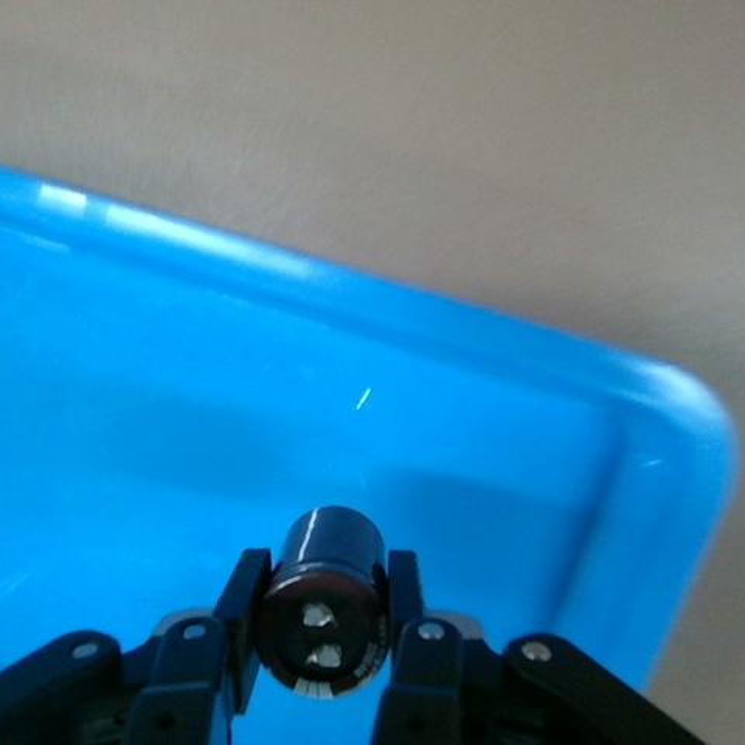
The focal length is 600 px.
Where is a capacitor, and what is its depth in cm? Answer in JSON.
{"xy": [323, 598], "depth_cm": 13.2}
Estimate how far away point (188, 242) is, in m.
0.207
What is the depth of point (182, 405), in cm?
24.4
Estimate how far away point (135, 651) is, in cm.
12.0
